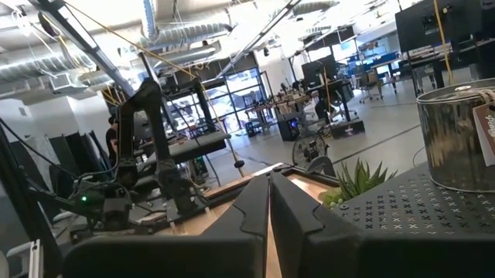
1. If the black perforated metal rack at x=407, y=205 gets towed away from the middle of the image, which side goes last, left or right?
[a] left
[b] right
[a] left
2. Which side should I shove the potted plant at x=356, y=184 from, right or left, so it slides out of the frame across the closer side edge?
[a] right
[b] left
[b] left
